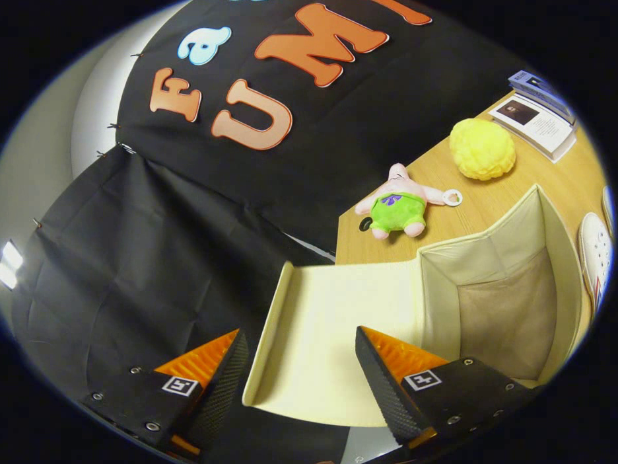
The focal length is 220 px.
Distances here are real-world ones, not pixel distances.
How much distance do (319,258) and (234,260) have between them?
43.5 centimetres

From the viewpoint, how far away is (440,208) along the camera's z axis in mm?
447

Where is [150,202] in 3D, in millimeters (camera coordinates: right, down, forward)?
(-689, -158, 755)

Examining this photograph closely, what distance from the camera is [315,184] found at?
0.879 m

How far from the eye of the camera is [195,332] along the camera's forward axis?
0.595 m

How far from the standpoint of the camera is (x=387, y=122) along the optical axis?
24.07 inches

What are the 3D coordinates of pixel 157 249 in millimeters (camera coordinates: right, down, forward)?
(-578, 70, 682)

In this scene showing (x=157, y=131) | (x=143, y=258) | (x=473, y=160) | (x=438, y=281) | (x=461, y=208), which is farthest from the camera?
(x=157, y=131)

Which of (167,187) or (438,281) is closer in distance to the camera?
(438,281)

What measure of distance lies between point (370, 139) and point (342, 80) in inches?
10.19

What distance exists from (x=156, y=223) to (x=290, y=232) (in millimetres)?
668

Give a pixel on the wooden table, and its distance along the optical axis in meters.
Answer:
(465, 213), 0.374 meters

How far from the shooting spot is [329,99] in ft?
1.920

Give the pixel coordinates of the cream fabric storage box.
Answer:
(490, 259)

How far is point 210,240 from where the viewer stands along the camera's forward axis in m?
0.837

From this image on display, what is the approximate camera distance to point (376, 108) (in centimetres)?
57.9

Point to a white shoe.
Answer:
(594,256)

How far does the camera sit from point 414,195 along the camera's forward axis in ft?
1.416

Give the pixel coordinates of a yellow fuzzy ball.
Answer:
[482,149]

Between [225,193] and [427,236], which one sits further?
[225,193]

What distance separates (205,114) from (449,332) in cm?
101.6
